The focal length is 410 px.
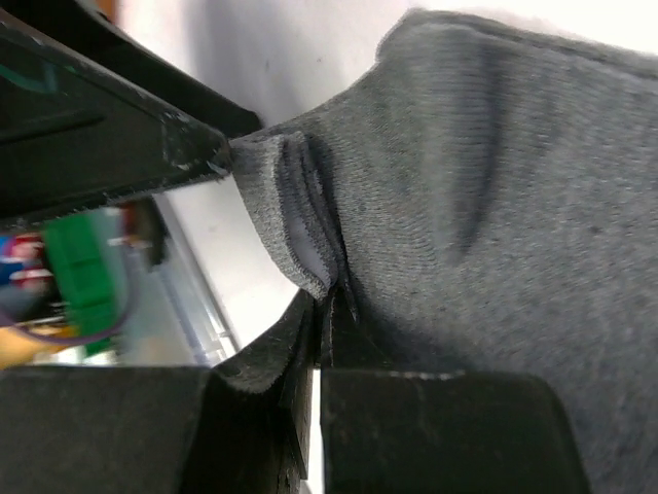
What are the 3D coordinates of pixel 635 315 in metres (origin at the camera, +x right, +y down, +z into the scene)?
(0.057, 0.013, 0.076)

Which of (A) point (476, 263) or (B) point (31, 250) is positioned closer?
(A) point (476, 263)

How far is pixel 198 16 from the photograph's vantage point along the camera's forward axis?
0.194 m

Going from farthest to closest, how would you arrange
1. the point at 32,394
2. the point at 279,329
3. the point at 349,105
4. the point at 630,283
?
1. the point at 349,105
2. the point at 279,329
3. the point at 630,283
4. the point at 32,394

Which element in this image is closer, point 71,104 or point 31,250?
point 71,104

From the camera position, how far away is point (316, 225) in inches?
5.03

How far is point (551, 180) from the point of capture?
0.084m

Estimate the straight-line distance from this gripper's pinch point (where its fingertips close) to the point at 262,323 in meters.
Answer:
0.084

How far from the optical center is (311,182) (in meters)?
0.129

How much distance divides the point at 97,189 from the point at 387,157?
0.084m

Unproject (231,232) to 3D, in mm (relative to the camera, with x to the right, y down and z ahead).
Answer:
(-59, -7, 225)

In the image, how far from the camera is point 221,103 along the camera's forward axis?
0.165m

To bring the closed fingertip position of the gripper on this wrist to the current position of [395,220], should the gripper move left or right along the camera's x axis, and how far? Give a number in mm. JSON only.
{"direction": "right", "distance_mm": 22}

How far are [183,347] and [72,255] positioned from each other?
1.165ft

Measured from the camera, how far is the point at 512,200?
0.091 m

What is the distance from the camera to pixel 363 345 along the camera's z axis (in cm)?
8.9

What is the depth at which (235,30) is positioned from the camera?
170 millimetres

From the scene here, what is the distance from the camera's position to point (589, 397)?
85mm

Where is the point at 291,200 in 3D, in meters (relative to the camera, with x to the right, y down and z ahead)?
(-0.014, -0.014, 0.123)

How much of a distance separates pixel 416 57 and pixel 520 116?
2.9 centimetres

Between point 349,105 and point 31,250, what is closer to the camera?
point 349,105

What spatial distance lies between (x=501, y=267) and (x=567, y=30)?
0.050m

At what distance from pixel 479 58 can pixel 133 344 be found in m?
0.659

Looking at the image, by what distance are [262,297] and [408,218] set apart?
122 mm

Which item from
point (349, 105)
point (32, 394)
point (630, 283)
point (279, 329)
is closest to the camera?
point (32, 394)

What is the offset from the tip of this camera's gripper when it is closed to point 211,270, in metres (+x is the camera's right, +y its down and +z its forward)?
(-0.078, -0.002, 0.117)

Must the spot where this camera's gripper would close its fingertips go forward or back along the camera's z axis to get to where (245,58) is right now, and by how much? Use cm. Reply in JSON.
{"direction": "forward", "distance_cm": 2.0}
